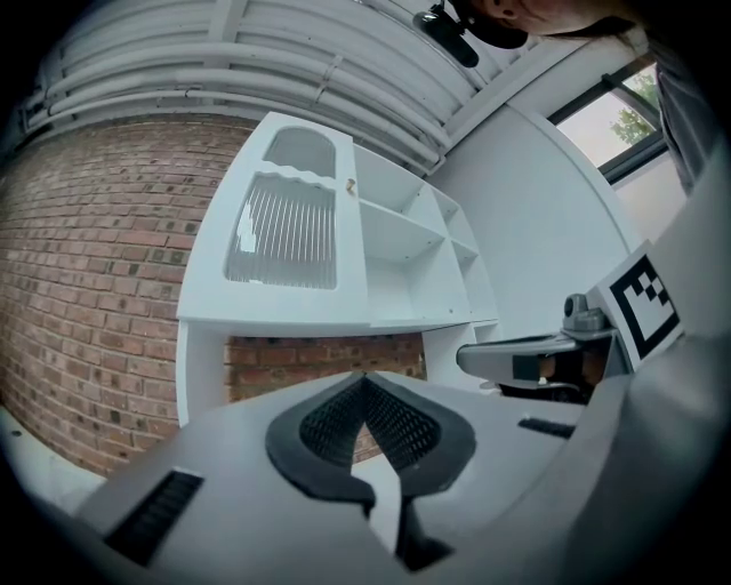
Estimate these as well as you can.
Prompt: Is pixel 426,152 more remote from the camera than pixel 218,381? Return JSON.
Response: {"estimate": true}

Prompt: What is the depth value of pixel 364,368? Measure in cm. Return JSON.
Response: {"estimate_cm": 61.7}

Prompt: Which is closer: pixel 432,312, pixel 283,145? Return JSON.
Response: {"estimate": "pixel 283,145"}

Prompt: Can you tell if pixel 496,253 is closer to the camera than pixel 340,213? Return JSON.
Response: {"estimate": false}

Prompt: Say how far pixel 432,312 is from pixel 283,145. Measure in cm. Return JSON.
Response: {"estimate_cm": 72.9}

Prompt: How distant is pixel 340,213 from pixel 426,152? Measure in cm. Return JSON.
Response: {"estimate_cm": 125.8}

